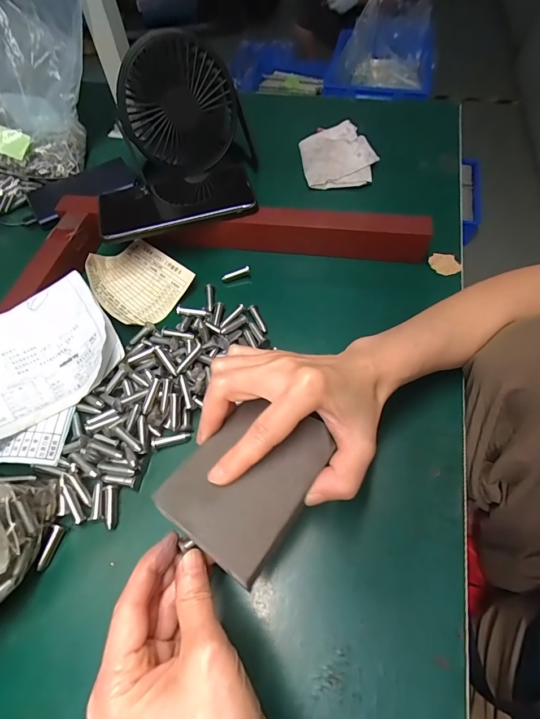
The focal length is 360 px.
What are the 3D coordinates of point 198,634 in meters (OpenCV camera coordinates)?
(-0.034, 0.131, 0.172)

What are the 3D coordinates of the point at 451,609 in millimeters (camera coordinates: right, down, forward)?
(115, 158, 229)

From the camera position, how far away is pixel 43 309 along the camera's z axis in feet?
1.06

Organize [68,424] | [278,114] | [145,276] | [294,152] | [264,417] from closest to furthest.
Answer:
1. [264,417]
2. [68,424]
3. [145,276]
4. [294,152]
5. [278,114]

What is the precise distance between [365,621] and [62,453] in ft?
0.83

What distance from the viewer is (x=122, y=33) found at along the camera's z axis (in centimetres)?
41.8

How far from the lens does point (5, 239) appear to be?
18.13 inches

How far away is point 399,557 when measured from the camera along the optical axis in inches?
9.69

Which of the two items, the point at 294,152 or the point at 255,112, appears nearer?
the point at 294,152

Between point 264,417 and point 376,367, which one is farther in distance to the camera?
point 376,367

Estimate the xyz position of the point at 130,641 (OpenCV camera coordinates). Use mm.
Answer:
(-65, 132, 169)

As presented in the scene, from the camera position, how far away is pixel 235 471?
0.20 m

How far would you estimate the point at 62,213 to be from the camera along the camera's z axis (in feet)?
1.31

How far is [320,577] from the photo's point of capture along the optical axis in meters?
0.24

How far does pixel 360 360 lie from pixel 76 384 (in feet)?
0.78

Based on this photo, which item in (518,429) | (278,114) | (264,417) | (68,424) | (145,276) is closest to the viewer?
(264,417)

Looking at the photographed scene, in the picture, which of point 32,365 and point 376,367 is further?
point 32,365

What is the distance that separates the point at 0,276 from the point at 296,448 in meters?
0.47

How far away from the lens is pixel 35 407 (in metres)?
0.30

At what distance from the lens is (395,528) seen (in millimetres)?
255

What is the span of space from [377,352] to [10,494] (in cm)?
26.8

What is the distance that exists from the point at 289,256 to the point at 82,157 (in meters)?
0.33

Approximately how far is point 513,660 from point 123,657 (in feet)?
1.16
